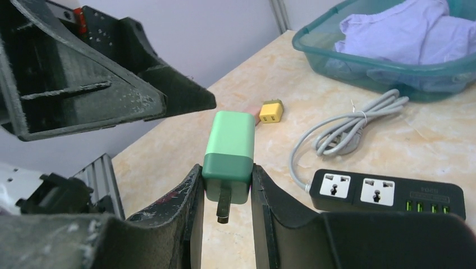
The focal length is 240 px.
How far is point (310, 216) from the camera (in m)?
0.073
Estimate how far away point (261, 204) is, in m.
0.090
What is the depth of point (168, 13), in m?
0.667
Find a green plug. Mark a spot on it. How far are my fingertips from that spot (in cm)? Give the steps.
Where the fingertips would meet: pixel (231, 169), depth: about 14.9 cm
Green plug: pixel (227, 170), depth: about 12.4 cm
Forward = object depth - fingertip depth = 12.4 - 14.9 = -2.5 cm
Right of the fingertips: about -0.2 cm
Down from the fingertips: about -0.3 cm
Straight-line distance = sqrt(forward^2 + right^2 + down^2) = sqrt((-2.5)^2 + (-0.2)^2 + (-0.3)^2) = 2.5 cm
